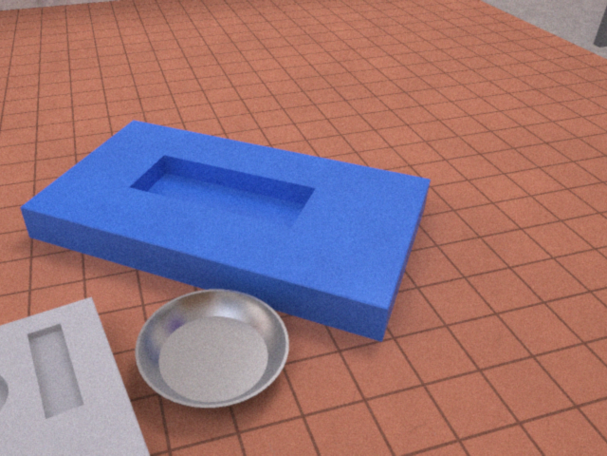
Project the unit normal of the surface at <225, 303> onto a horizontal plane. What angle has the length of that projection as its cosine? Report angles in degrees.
42
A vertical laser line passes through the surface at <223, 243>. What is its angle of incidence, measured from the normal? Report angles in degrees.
0
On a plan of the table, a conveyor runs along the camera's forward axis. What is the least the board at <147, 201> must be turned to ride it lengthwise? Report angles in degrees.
73
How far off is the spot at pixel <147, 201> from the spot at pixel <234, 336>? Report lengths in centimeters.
8.6
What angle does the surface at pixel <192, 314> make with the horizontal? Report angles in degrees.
41
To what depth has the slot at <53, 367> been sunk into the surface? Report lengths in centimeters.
0.3
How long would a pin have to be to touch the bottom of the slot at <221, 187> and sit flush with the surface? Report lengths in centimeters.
1.1
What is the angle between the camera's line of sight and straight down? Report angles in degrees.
53
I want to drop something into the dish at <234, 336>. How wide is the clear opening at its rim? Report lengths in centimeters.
5.5
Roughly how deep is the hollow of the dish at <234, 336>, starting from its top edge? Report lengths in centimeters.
0.8
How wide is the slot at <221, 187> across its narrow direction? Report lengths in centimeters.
3.5
